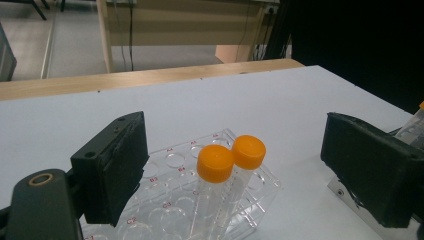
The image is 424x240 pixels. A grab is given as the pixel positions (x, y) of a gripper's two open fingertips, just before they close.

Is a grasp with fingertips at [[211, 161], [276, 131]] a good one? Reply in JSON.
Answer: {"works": false, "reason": "slips"}

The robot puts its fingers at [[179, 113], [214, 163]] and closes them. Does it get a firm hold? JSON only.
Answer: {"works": false, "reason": "misses"}

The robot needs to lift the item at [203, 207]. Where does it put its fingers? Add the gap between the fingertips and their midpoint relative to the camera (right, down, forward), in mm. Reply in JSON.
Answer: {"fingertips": [[174, 212], [269, 167]], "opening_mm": 78, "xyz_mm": [11, 44, 143]}

